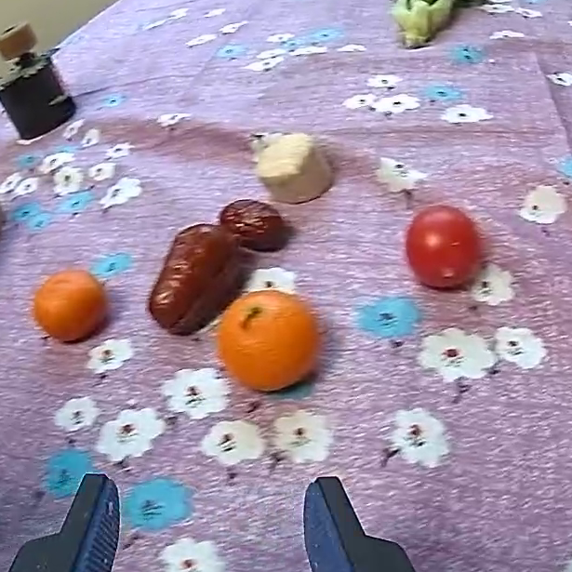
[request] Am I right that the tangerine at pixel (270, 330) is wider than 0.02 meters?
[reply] yes
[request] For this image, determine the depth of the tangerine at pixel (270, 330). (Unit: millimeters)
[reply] Estimated at 188 millimeters.
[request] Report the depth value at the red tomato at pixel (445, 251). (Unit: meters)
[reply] Roughly 0.191 meters.
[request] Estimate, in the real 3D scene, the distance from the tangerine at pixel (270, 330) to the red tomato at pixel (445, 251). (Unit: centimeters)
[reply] Roughly 7.1 centimeters.
